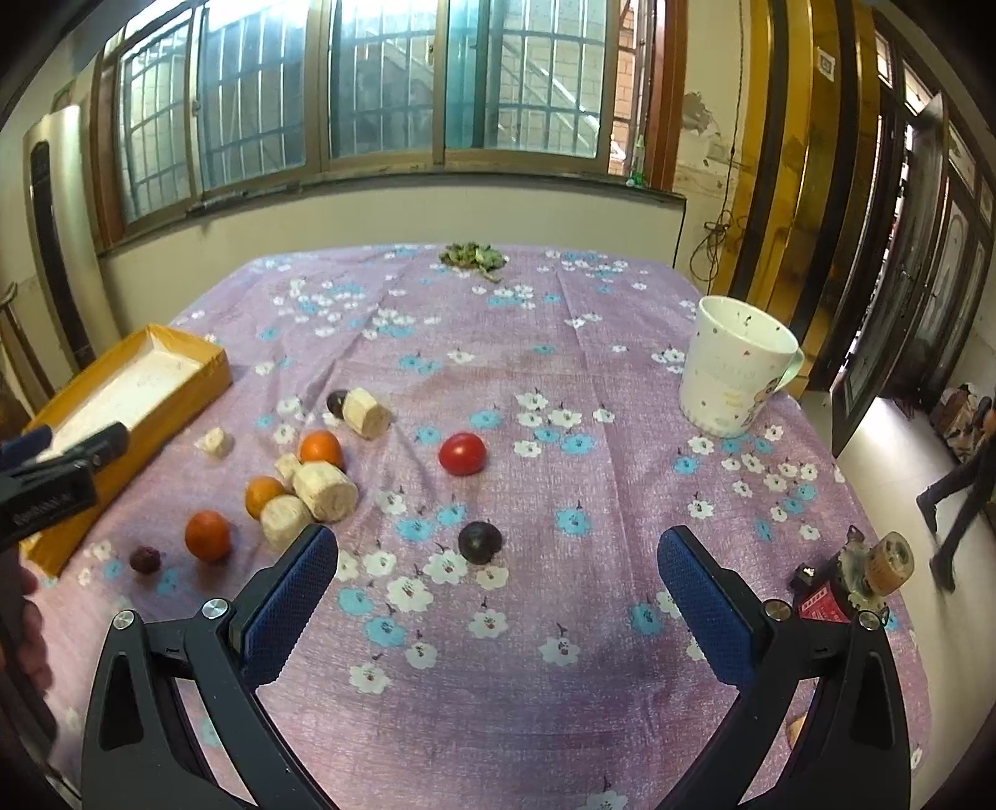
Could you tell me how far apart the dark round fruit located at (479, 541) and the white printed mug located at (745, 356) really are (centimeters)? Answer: 24 centimeters or so.
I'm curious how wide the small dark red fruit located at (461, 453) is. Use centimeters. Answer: Something like 3 centimeters.
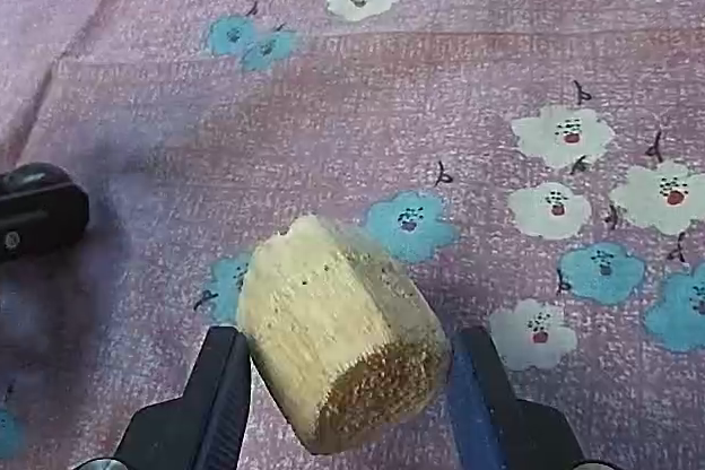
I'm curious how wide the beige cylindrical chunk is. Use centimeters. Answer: Something like 3 centimeters.
